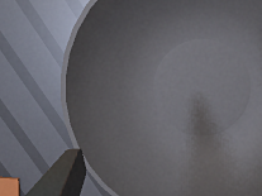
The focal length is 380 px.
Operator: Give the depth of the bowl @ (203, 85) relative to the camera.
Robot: 26.6 centimetres
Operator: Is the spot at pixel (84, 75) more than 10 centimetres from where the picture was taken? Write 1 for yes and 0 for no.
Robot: 1
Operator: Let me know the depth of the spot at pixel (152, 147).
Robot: 27.3 centimetres
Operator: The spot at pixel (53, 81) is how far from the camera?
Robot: 28.9 centimetres
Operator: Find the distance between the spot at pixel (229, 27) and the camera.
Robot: 25.6 centimetres
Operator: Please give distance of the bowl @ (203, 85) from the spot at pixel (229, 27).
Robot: 4.4 centimetres
